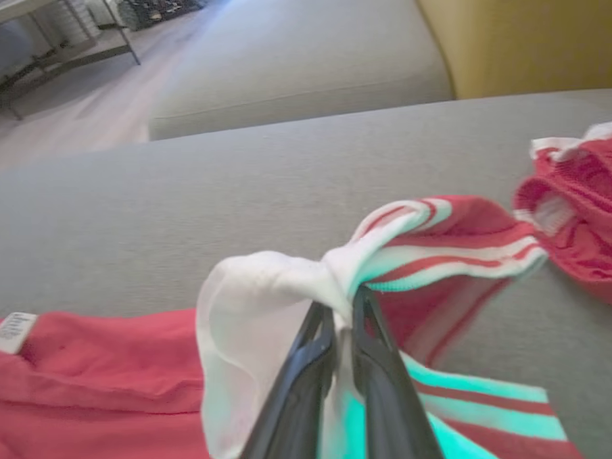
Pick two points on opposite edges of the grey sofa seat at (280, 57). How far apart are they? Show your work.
Physical span ≈ 50.2 cm
Endpoints: (174, 72), (431, 37)
Span in pixels = √((431 − 174)² + (72 − 37)²) = 259 px
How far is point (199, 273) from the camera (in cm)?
25.6
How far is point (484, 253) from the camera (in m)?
0.12
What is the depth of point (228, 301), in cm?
10.4
